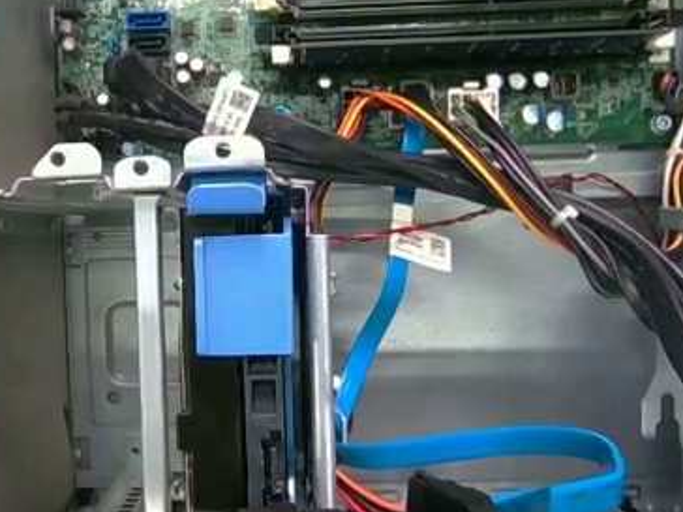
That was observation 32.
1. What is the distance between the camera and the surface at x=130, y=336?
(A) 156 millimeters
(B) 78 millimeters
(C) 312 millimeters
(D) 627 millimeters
(C) 312 millimeters
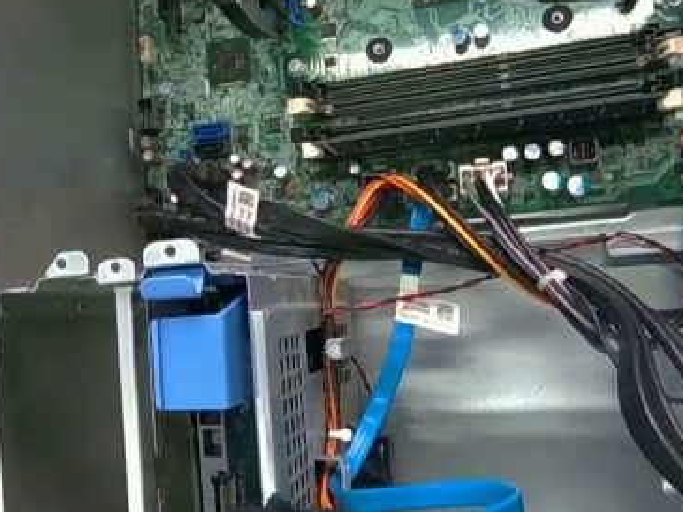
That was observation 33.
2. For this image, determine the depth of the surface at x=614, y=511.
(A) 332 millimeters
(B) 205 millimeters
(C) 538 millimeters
(A) 332 millimeters
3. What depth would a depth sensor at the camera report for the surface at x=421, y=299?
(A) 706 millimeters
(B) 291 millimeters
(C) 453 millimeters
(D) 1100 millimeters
(B) 291 millimeters
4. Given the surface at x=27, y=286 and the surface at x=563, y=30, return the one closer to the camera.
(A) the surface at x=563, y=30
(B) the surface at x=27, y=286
(B) the surface at x=27, y=286
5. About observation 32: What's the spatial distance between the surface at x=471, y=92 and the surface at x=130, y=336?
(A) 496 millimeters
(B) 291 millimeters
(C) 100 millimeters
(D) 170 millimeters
(D) 170 millimeters
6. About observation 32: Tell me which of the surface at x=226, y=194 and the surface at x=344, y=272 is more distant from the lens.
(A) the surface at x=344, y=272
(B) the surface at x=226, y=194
(A) the surface at x=344, y=272
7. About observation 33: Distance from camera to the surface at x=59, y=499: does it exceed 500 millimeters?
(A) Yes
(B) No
(B) No
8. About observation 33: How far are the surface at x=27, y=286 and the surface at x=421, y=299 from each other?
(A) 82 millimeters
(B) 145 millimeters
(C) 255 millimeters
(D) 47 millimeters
(B) 145 millimeters
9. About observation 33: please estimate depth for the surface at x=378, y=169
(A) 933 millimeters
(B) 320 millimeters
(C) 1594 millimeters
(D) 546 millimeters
(B) 320 millimeters
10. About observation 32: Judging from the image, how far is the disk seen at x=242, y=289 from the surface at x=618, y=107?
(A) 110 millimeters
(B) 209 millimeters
(B) 209 millimeters
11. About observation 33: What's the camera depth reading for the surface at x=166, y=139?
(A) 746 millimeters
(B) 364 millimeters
(B) 364 millimeters
